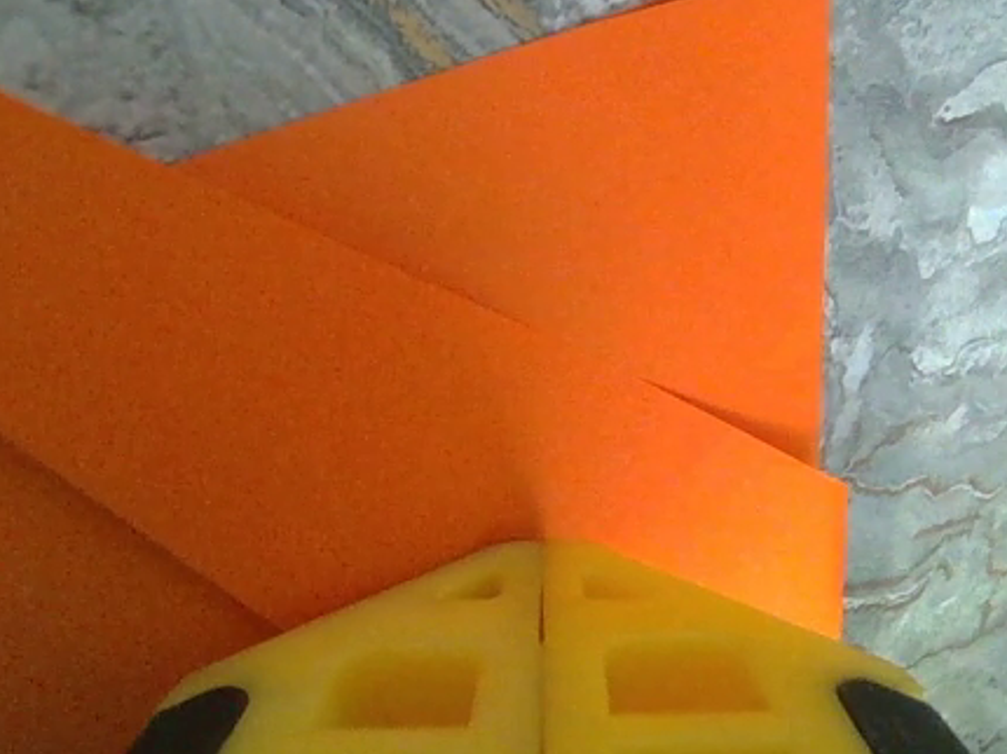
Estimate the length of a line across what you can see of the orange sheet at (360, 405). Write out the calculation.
Real size ≈ 2.9 cm
Edges: (267, 615), (416, 279)
Size in pixels = √((416 - 267)² + (615 - 279)²) = 368 px
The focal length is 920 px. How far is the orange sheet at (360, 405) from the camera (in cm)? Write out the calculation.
Depth = focal length × real size / size in pixels = 920 × 2.9 / 368 = 7.2 cm
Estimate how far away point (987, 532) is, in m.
0.168
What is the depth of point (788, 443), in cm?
10.5
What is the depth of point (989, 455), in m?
0.157
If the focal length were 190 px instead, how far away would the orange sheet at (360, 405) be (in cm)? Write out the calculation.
Depth = focal length × real size / size in pixels = 190 × 2.9 / 368 = 1.5 cm
